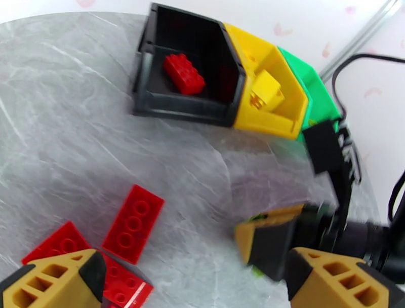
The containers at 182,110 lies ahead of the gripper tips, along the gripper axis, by 17cm.
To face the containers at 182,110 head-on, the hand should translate 2cm to the left and 3cm up.
